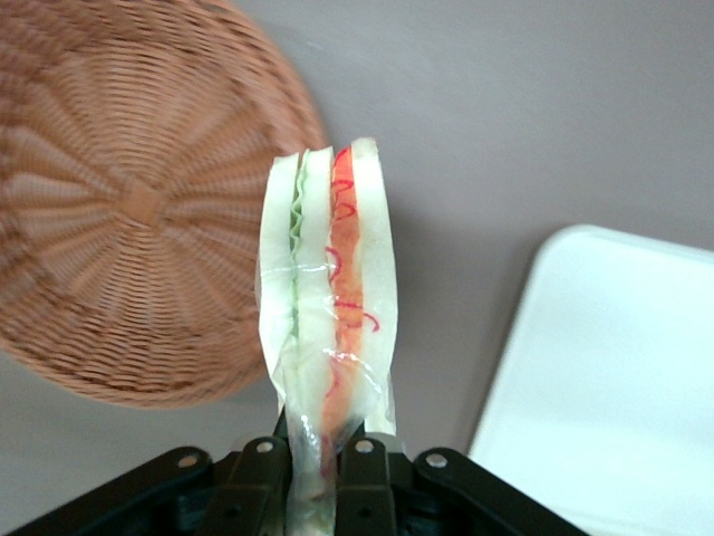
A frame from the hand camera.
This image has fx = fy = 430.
Query: Of pixel (242, 99) and the sandwich at (327, 324), which one is farther from the camera? Format: JSON
Result: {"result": "pixel (242, 99)"}
Query: Of pixel (557, 111) and pixel (662, 431), which one is farther from the camera? Format: JSON
Result: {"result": "pixel (662, 431)"}
Query: Of pixel (39, 346) and pixel (306, 298), which one is farther from the camera? Format: JSON
Result: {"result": "pixel (39, 346)"}
Query: Work out how far pixel (39, 346) is from the sandwich at (327, 324). Answer in mm. A rough figure will do. Format: JSON
Result: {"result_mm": 297}
Query: Work out how far pixel (214, 269) is from the camera's viewpoint. Answer in mm. A rough figure will do. Format: JSON
Result: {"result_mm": 328}
Query: distance from camera to pixel (447, 363) in mm? A rough figure will do. Format: JSON
Result: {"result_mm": 352}
Query: Distance of pixel (447, 363) relative to pixel (242, 99) in mm? A rough figure will do. Format: JSON
Result: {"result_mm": 250}
